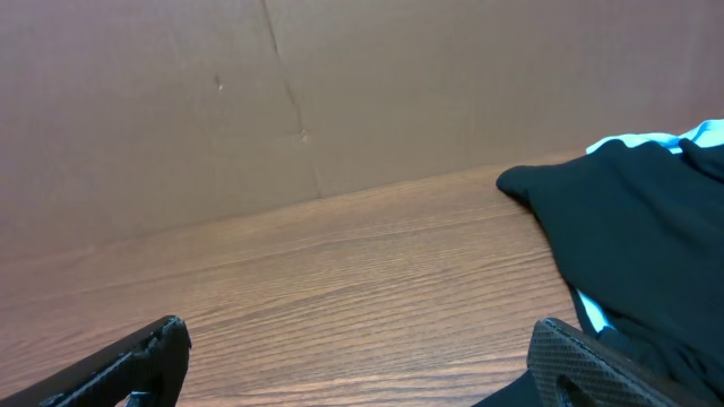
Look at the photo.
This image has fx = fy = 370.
The black fabric @ column 625, row 204, left or right of the fingertips, and how much? Tell me briefly.
Just about 28.0 centimeters to the right.

What forward distance along the tool axis separates the fingertips from the black fabric @ column 625, row 204? Tell me briefly.
Approx. 28.0 centimeters.

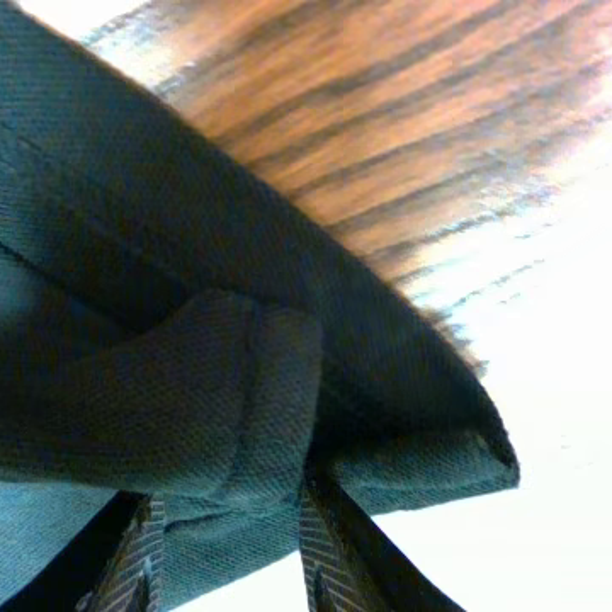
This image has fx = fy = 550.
The black fabric @ column 28, row 320, left or right of the fingertips, and how much? Tell me briefly.
Just about 3.2 centimeters to the left.

What forward distance along the tool axis separates the fingertips from the black fabric @ column 28, row 320? Tell me briefly.
Approx. 0.7 centimeters.

